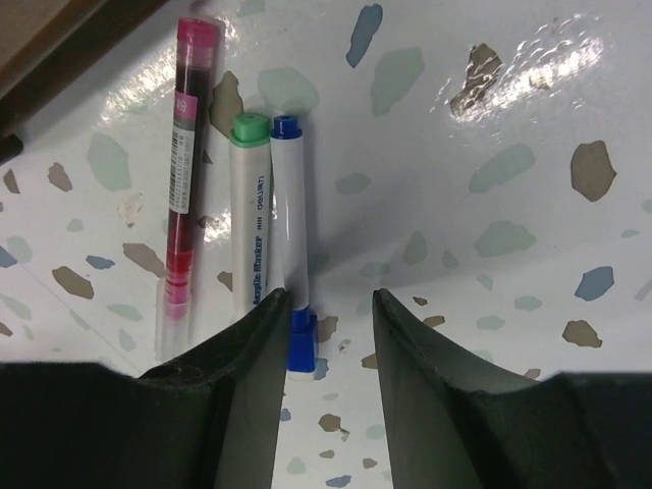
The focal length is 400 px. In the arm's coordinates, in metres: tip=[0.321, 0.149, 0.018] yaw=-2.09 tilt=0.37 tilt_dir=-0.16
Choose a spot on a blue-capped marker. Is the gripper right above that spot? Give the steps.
Blue-capped marker: pixel (286, 142)
Spot straight below the gripper: (333, 284)
Offset right in the image ≈ -0.013 m
Offset up in the image ≈ 0.058 m
Image right, in the arm's axes = (cos(yaw), sin(yaw)) = (cos(-2.09), sin(-2.09)) = (-0.496, -0.868)
Image up, in the arm's axes = (-sin(yaw), cos(yaw)) = (0.868, -0.496)
Move = offset right × image right + offset up × image up = -0.013 × (-0.496, -0.868) + 0.058 × (0.868, -0.496) = (0.057, -0.017) m
New position = tip + move = (0.321, 0.149) + (0.057, -0.017) = (0.378, 0.132) m
Length of the move = √(0.057² + (-0.017)²) = 0.059 m
Lined up (within 0.02 m)? 0.059 ≥ 0.02, so no
